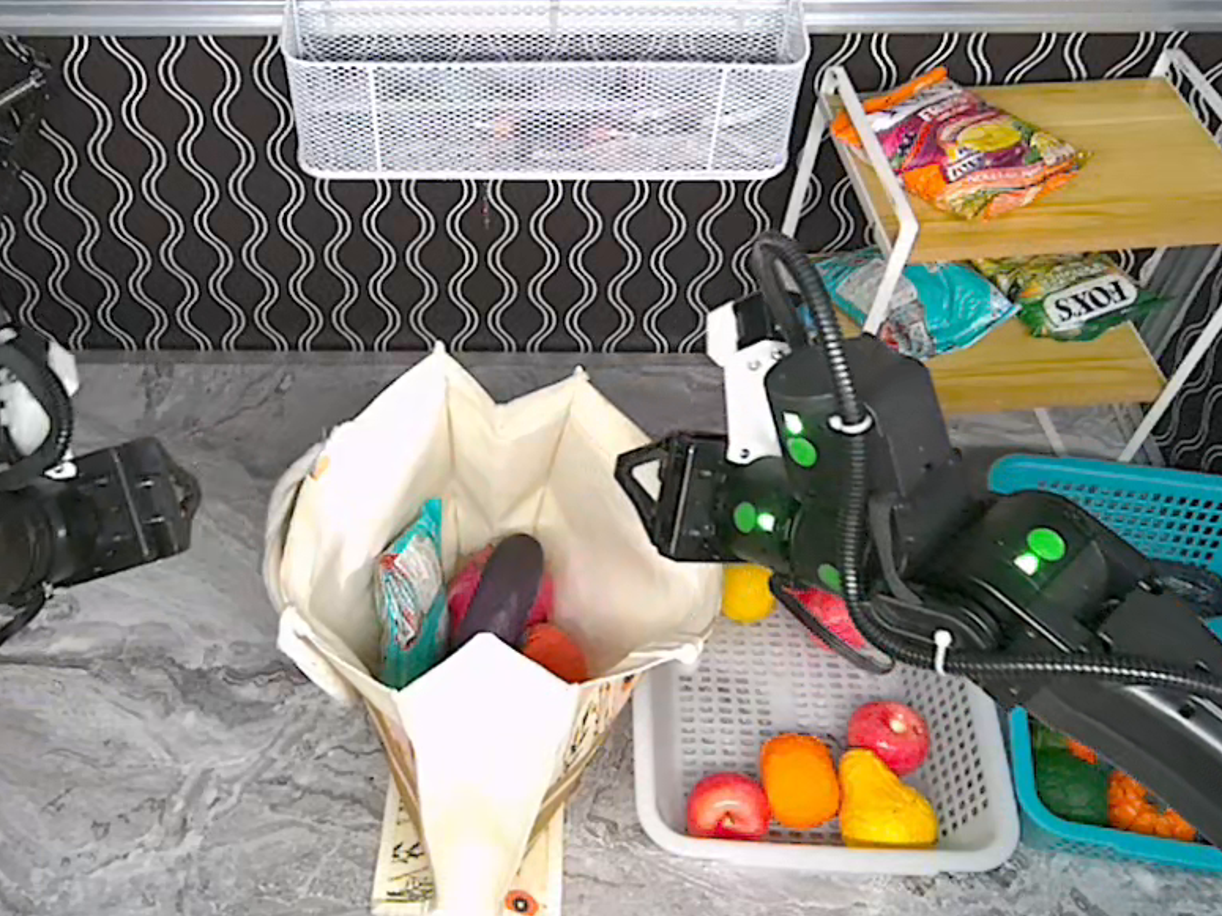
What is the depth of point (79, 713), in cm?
97.6
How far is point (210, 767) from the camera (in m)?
0.946
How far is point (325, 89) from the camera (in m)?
0.875
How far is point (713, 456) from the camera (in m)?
0.610
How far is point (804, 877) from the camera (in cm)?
89.7
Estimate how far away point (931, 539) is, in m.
0.517
